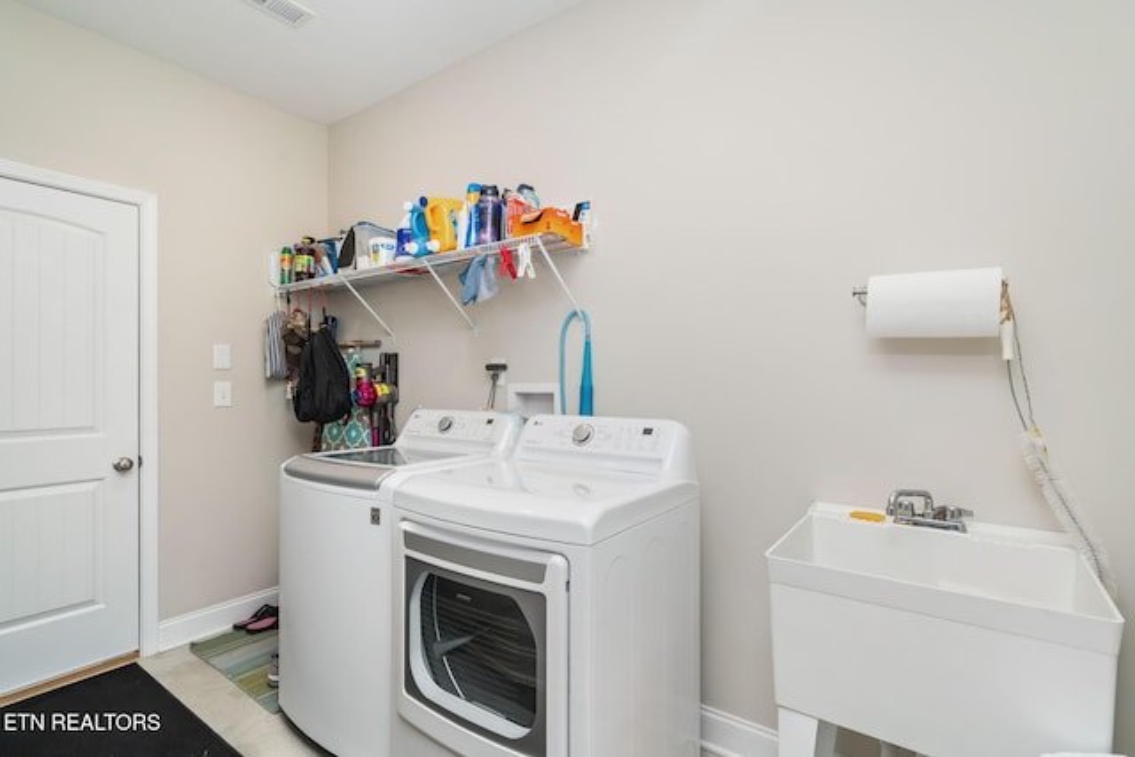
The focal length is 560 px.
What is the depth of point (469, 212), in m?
2.166
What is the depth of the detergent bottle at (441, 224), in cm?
226.0
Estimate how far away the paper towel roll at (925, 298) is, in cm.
133.6
